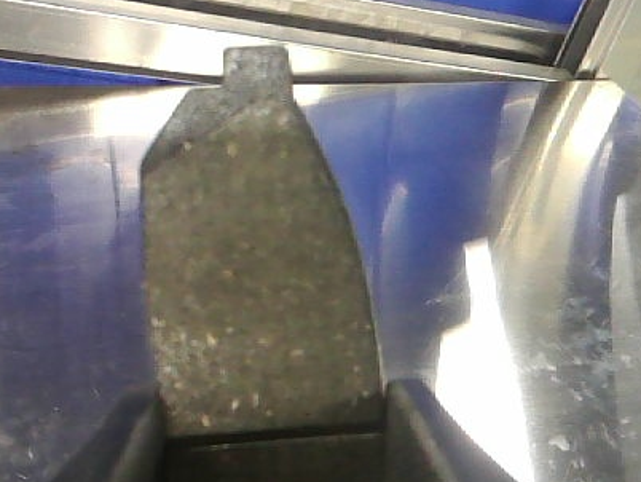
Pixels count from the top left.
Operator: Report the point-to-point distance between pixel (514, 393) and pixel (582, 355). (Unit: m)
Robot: About 0.062 metres.
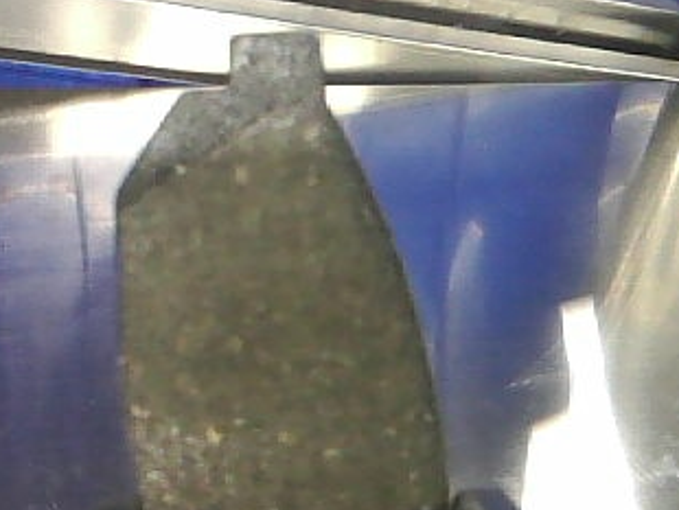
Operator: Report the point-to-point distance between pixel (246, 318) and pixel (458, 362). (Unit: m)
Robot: About 0.387 metres.
